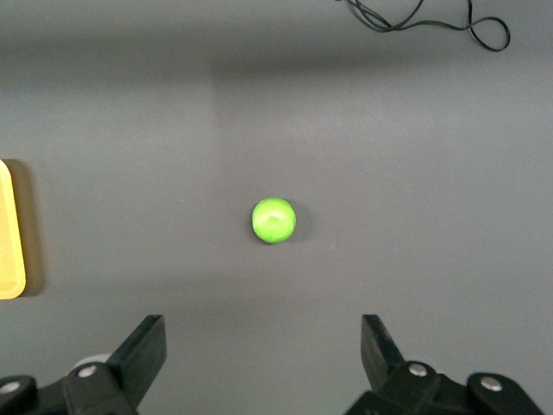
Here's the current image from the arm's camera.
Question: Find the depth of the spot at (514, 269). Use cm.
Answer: 62.5 centimeters.

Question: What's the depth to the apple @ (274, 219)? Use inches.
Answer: 21.5 inches.

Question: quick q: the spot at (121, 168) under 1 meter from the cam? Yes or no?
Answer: Yes.

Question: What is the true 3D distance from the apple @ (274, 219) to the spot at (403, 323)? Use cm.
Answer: 33.4 centimeters.

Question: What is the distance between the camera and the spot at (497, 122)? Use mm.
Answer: 596 millimeters.

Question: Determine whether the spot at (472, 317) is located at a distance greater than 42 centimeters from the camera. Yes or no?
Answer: Yes.

